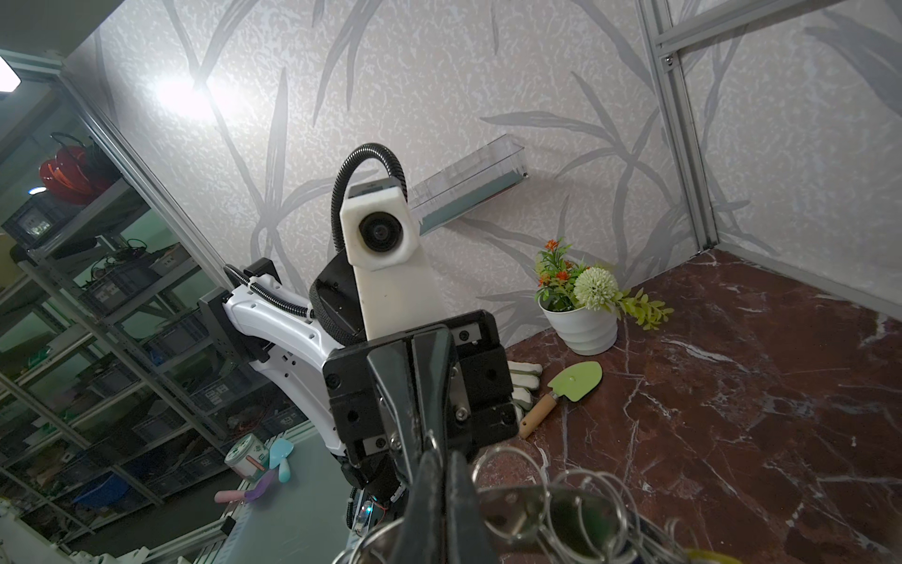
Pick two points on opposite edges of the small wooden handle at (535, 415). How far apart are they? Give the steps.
Physical size ≈ 8.9 cm
Edge pixels: (518, 435), (554, 395)
Size in pixels = sqrt((554 - 518)^2 + (435 - 395)^2) = 54 px
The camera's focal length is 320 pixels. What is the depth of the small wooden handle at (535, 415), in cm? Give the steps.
Distance from the camera = focal length * physical size / size in pixels = 320 * 8.9 / 54 = 52.7 cm
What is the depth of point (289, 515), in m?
0.679
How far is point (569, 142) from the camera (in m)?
0.665
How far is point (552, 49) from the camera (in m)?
0.606
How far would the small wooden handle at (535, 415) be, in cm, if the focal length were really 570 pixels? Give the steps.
Distance from the camera = focal length * physical size / size in pixels = 570 * 8.9 / 54 = 93.9 cm
